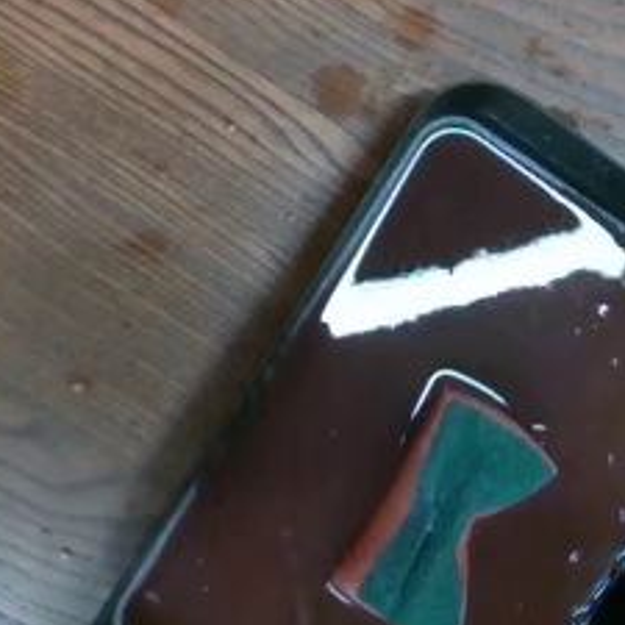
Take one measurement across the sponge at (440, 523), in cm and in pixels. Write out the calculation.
Actual span ≈ 9.7 cm
Edges: (386, 618), (504, 414)
Span in pixels = √((504 − 386)² + (618 − 414)²) = 236 px
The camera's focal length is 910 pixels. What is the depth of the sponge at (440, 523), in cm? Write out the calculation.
Distance from the camera = focal length × actual span / span in pixels = 910 × 9.7 / 236 = 37.4 cm
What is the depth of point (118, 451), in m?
0.37
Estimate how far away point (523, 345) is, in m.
0.36
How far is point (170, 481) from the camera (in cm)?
36.9
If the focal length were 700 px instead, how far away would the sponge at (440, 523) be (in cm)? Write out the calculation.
Distance from the camera = focal length × actual span / span in pixels = 700 × 9.7 / 236 = 28.8 cm
